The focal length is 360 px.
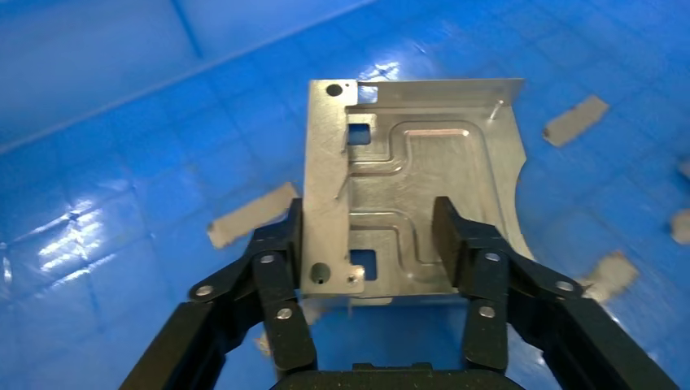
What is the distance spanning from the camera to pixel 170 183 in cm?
24.1

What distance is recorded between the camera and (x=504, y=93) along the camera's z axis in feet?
0.698

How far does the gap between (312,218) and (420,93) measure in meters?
0.106

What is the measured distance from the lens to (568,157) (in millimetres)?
234

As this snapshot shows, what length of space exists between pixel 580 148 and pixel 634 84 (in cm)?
7.9

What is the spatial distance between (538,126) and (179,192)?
251 mm

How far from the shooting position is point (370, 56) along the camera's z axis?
0.936 feet

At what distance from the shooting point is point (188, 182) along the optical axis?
0.240 m

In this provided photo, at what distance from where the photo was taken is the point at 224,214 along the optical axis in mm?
227

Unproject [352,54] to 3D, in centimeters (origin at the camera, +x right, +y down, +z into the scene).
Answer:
(0.6, -11.9, 28.8)

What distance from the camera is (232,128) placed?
0.850ft

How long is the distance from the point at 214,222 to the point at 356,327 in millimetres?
110

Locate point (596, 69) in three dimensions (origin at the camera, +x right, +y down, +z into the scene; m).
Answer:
(0.193, -0.100, 0.269)

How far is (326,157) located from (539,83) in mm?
191

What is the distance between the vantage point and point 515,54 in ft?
0.921

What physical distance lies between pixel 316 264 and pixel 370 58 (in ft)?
0.639

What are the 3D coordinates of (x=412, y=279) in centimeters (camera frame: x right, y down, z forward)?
(3.3, 4.0, 17.4)

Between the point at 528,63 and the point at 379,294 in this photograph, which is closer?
the point at 379,294

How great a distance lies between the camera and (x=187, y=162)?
24.8 centimetres
